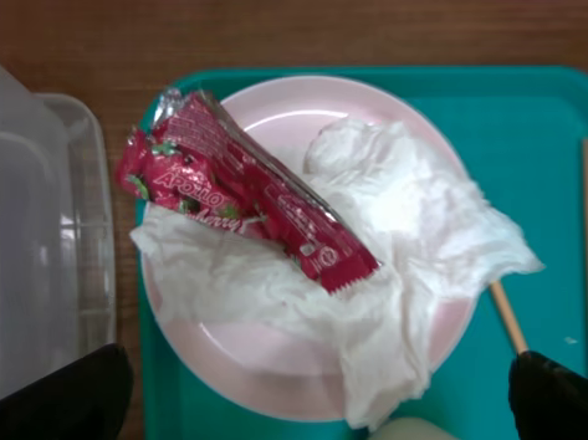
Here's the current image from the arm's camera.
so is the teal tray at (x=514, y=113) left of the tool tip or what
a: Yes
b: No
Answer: b
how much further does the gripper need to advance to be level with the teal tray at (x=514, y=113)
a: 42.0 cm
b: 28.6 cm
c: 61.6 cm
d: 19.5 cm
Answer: d
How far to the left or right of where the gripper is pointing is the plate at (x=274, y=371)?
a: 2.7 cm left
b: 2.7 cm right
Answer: a
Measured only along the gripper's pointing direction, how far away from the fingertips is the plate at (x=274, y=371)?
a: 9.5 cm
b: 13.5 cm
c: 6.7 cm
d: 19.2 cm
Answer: a
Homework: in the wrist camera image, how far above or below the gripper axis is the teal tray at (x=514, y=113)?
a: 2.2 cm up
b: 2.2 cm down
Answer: a
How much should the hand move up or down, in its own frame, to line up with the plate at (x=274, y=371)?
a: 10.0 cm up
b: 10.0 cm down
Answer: b
